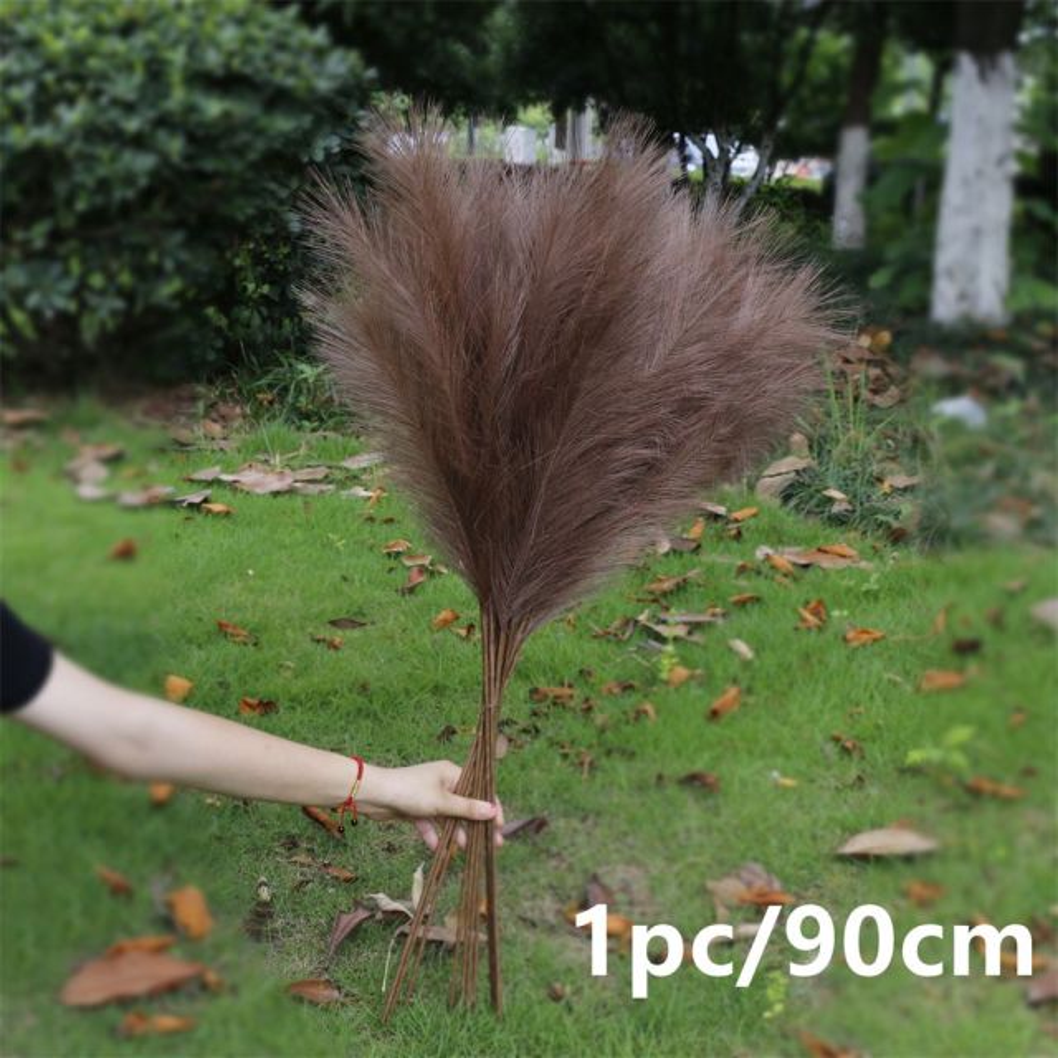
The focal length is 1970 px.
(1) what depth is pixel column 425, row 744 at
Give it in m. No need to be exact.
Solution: 2.6 m
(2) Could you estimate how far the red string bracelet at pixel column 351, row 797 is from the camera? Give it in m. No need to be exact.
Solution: 2.1 m
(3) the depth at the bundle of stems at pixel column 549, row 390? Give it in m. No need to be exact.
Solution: 2.0 m
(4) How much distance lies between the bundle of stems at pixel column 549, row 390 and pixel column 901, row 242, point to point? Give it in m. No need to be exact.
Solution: 0.4 m
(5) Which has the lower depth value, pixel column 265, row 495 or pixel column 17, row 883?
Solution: pixel column 17, row 883
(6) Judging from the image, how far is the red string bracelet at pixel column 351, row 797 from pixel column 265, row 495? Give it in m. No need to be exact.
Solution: 0.3 m
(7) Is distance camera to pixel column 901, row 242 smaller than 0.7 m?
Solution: nope
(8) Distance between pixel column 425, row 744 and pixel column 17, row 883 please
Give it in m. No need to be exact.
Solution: 0.9 m
